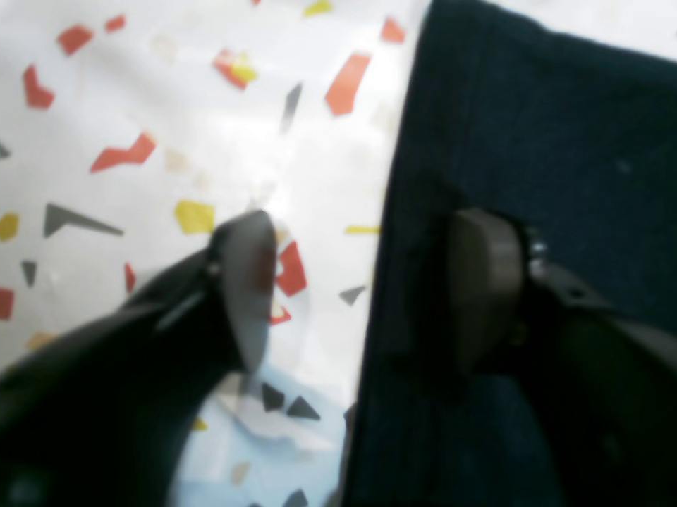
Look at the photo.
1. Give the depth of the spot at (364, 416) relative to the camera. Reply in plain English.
Around 10.9cm.
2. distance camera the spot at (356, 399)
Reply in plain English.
Approximately 11.2cm.
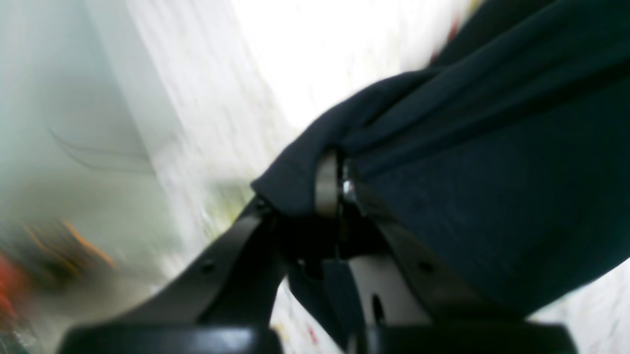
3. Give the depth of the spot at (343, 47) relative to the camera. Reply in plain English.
Around 26.4cm.
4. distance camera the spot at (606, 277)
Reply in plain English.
Approximately 20.6cm.
